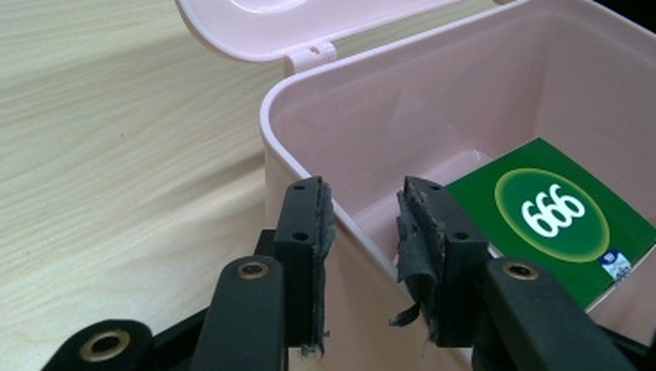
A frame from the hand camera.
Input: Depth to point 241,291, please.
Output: 63 mm
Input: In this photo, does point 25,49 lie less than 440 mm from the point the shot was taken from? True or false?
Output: true
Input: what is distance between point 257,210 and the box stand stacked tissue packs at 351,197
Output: I can't tell, because I don't see any box stand stacked tissue packs.
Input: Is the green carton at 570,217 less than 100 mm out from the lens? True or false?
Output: false
